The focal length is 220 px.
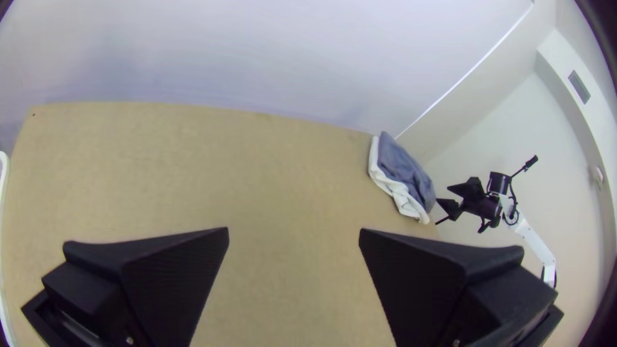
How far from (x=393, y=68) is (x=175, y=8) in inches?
27.45

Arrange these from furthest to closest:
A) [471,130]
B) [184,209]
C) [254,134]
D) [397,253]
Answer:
[471,130] > [254,134] > [184,209] > [397,253]

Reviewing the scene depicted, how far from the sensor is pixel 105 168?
264mm

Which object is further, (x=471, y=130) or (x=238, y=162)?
(x=471, y=130)

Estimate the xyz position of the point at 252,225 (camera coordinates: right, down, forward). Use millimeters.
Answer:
(-67, 80, 361)

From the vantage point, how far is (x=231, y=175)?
39.1 cm

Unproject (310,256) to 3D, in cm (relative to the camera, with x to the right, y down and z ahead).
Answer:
(3.1, 14.4, 38.5)

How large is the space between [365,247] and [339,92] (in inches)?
27.53

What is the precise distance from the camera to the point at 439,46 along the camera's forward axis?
58.8cm

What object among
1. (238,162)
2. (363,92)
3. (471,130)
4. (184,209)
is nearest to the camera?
(184,209)

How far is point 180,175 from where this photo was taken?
338 mm

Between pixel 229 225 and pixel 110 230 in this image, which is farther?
pixel 229 225

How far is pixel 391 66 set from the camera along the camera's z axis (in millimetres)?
650

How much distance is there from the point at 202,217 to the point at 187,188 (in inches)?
2.17

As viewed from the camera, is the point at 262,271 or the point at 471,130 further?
the point at 471,130

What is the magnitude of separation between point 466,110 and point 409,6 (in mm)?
1094

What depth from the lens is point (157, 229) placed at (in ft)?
0.894

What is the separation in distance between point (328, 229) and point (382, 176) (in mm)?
277

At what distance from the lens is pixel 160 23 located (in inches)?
12.63

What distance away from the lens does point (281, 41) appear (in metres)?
0.474

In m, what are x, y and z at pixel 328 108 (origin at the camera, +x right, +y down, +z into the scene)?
(0.127, -0.248, 0.767)

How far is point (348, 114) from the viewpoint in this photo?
2.737 ft

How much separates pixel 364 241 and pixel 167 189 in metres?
0.315
